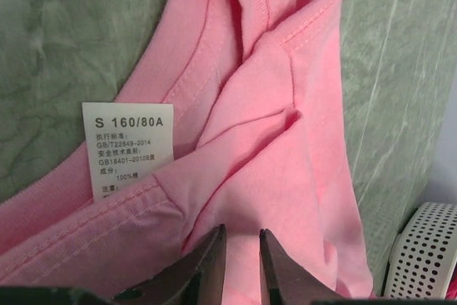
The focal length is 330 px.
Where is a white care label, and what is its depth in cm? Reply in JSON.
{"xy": [129, 136], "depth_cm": 10.7}
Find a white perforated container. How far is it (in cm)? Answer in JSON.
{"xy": [425, 252], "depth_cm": 46.9}
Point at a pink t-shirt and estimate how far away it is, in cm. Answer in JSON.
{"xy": [244, 64], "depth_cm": 13.0}
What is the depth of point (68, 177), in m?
0.10
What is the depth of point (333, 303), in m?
0.03
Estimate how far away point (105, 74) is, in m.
0.10
